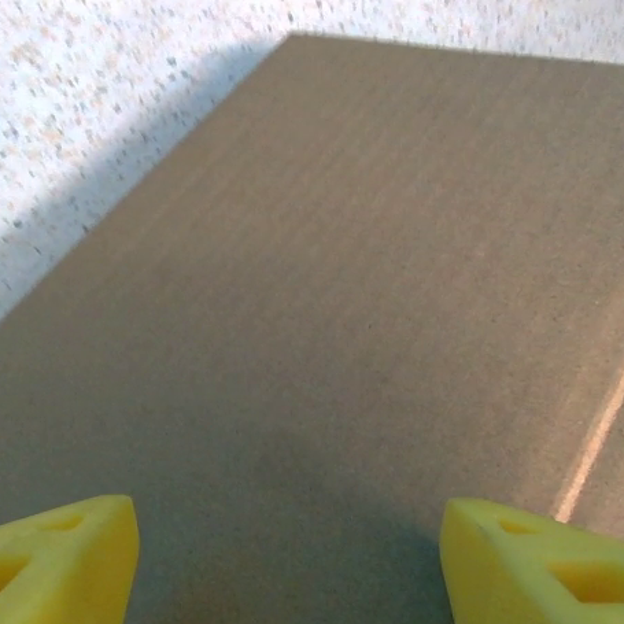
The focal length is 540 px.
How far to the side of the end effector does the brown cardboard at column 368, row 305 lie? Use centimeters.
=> 1.9 centimeters to the right.
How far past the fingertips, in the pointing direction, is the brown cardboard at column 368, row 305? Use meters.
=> 0.054 meters.
